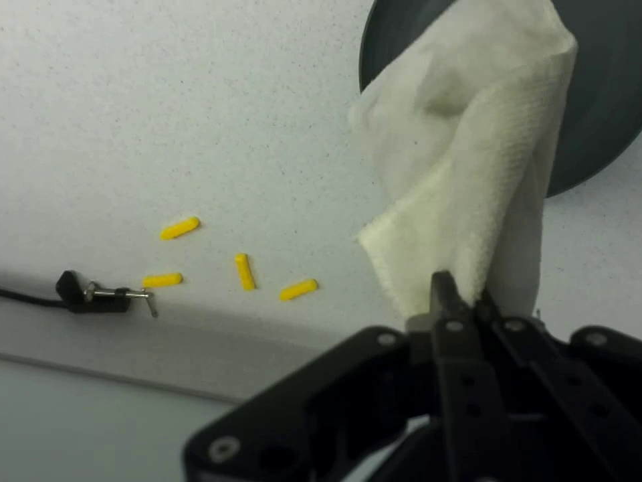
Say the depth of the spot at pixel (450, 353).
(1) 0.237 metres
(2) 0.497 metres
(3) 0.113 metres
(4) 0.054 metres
3

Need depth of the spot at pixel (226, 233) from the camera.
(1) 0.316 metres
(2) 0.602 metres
2

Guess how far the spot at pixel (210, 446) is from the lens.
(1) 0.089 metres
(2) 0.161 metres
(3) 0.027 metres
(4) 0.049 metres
1

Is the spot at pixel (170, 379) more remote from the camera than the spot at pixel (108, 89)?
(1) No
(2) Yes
2

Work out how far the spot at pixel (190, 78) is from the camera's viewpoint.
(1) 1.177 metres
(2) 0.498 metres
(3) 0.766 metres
2

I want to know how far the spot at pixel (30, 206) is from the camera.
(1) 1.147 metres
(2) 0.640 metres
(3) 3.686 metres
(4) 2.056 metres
2

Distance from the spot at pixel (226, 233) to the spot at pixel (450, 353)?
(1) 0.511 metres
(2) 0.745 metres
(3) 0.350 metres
1

